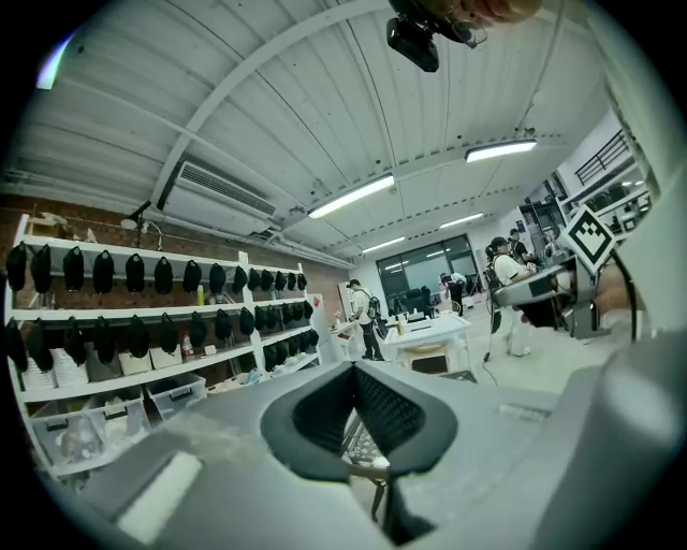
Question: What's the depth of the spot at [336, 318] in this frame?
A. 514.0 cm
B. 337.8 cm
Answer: B. 337.8 cm

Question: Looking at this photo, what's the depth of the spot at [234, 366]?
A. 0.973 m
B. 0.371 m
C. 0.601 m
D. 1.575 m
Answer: D. 1.575 m

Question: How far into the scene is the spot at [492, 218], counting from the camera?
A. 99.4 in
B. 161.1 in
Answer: B. 161.1 in

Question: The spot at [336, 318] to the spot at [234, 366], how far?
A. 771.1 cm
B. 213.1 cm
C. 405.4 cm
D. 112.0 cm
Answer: B. 213.1 cm

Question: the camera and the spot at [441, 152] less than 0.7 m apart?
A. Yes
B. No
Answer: B. No

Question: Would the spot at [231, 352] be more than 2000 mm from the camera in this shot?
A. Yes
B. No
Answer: B. No

